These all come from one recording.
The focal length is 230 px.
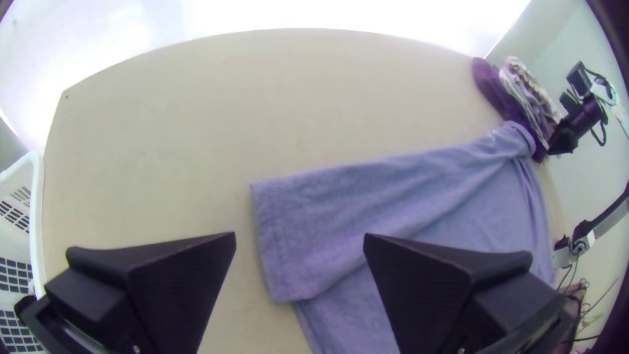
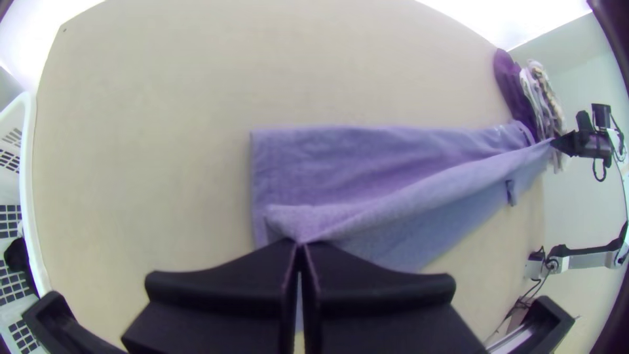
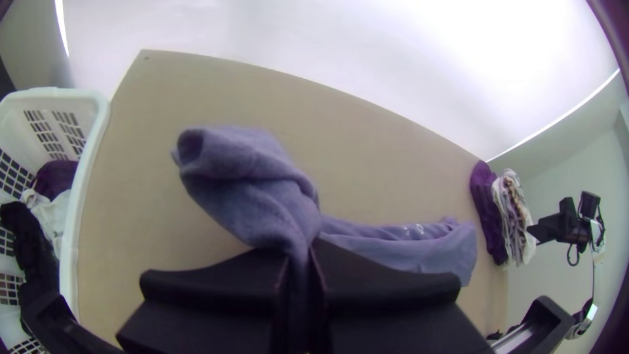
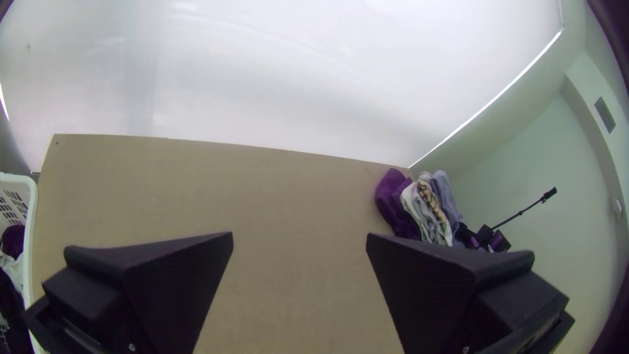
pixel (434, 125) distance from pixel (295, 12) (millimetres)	801
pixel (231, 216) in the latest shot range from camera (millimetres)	426
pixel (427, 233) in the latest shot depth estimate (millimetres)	586
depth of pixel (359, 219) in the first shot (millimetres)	200
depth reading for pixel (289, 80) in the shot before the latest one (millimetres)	391
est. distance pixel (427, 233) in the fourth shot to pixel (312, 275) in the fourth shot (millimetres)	386
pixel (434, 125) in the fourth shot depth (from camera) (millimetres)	866
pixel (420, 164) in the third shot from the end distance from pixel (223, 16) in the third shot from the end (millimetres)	271
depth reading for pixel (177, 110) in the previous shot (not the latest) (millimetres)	284
